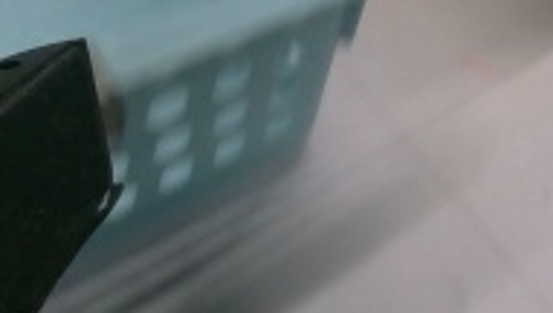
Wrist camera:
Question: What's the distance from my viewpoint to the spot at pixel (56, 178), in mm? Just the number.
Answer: 79

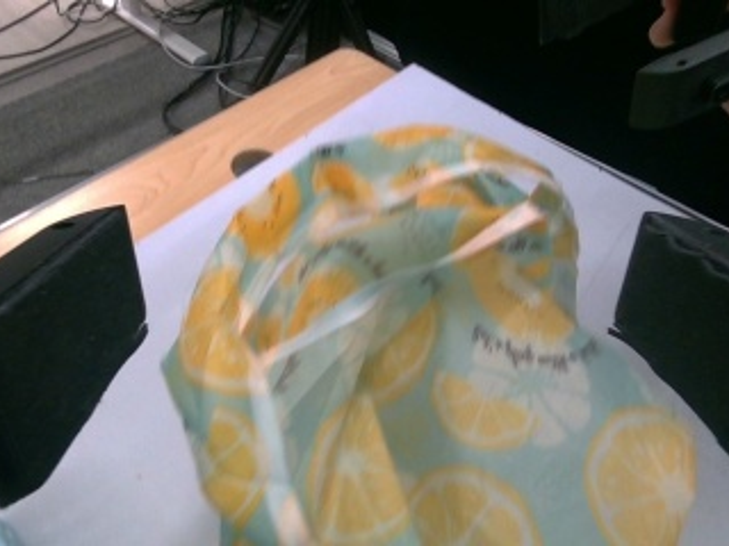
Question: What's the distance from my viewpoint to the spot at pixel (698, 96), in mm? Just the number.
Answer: 223

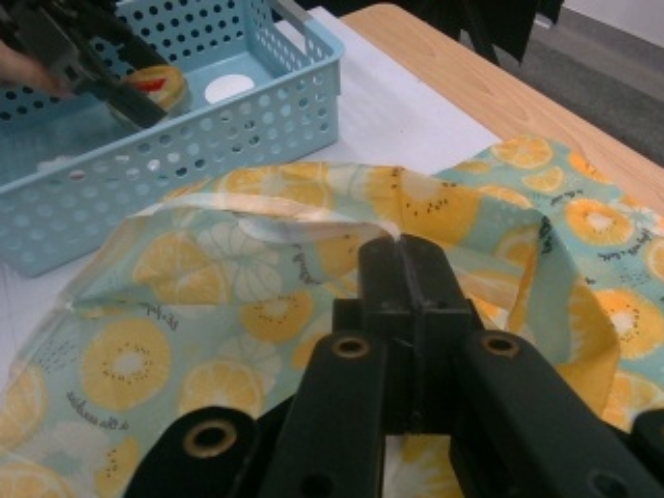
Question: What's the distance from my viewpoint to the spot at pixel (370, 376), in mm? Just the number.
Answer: 65

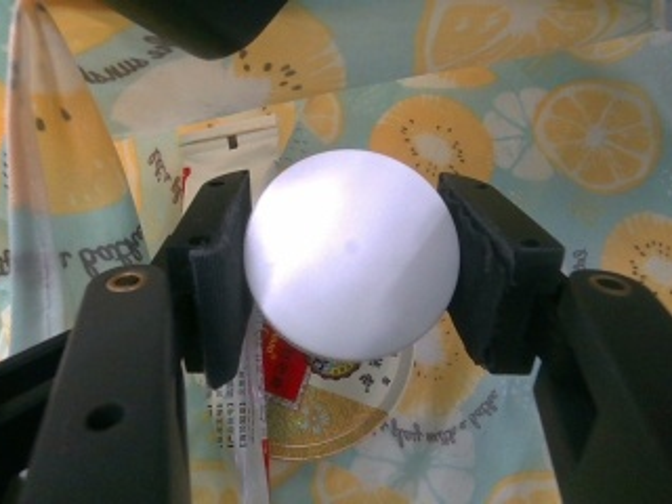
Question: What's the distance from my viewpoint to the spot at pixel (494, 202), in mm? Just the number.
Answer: 94

